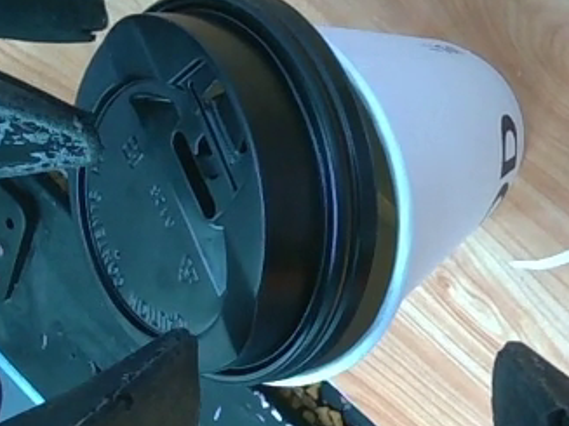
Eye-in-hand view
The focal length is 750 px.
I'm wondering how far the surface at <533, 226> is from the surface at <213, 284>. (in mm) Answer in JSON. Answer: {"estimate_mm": 132}
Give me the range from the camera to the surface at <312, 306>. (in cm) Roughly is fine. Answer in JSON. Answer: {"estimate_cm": 15}
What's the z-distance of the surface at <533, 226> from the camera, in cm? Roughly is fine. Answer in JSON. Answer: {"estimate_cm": 25}
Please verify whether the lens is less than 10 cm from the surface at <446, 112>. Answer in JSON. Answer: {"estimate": false}
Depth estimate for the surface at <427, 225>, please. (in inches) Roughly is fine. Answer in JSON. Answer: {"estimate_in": 6}
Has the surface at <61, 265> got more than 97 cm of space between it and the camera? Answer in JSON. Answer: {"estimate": false}
